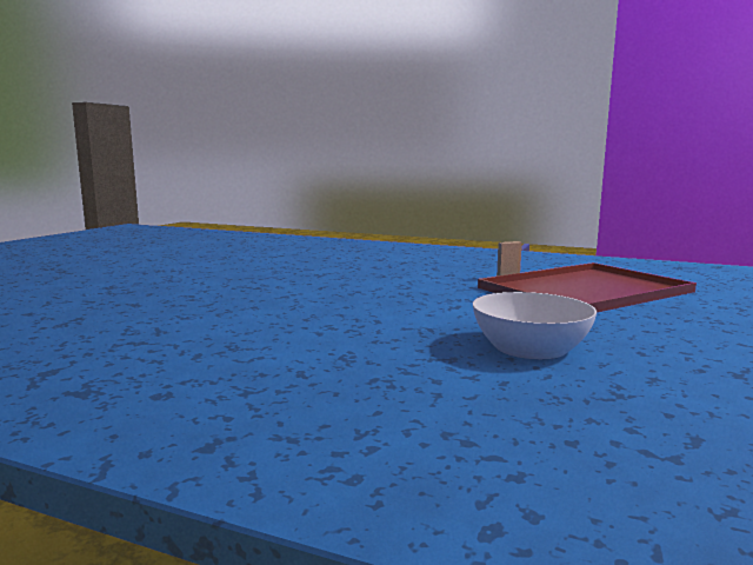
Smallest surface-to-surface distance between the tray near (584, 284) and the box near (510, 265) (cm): 1.3
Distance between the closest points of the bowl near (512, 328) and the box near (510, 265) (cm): 23.4
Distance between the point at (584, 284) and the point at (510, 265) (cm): 10.4
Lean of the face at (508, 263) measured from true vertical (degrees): 0
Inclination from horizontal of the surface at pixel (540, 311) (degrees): 63
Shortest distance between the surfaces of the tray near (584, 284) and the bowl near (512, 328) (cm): 7.5
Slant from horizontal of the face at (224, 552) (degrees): 90
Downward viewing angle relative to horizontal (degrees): 13
